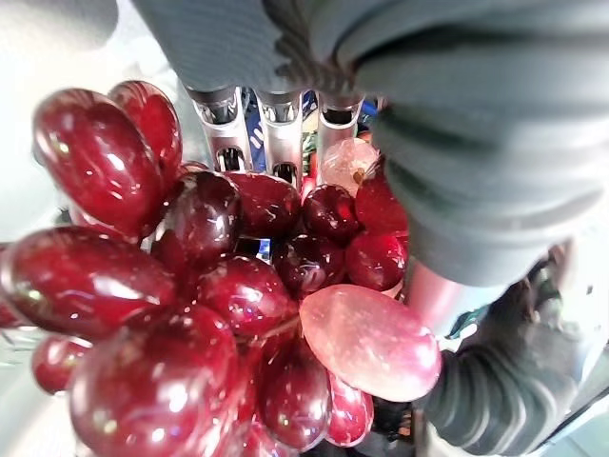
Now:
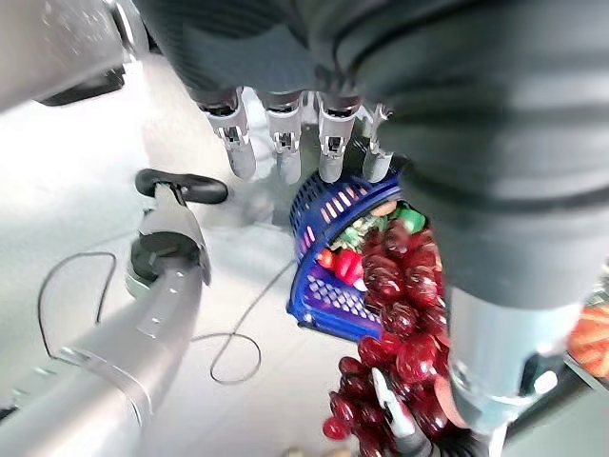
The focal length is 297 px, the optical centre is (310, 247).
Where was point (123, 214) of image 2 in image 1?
[43, 205]
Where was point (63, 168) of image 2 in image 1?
out of view
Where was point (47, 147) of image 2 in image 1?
out of view
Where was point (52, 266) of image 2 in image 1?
out of view
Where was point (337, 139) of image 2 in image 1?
moved
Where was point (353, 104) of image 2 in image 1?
on the gripper
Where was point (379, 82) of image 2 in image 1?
on the gripper
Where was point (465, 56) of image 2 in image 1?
on the gripper
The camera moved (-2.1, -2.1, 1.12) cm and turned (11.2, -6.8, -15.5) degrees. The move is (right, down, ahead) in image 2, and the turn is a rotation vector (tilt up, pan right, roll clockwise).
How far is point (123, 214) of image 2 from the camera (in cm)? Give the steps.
Match in image 1: (43, 205)
Lens distortion: small
With the camera's turn undone = (43, 205) rotated by (-11.2, 6.8, 15.5) degrees = (117, 206)
Parallax in y = 206 - 214 = -8 px, too small to triangulate
Depth by eye ≈ 71.1 cm
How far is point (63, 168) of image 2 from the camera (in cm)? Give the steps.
Match in image 1: out of view, so can't triangulate
Depth by eye ≈ 62.6 cm
